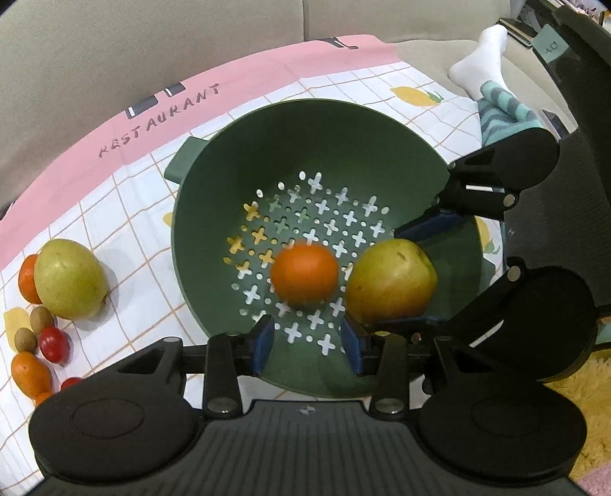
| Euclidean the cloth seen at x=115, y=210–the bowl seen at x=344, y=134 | 8.6 in. |
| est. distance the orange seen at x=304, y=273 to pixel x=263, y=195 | 3.7 in. |
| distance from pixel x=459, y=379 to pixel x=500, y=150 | 5.2 in. |
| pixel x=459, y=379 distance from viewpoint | 2.6 in. |
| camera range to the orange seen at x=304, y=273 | 6.8 in. |
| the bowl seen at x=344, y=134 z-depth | 8.3 in. |
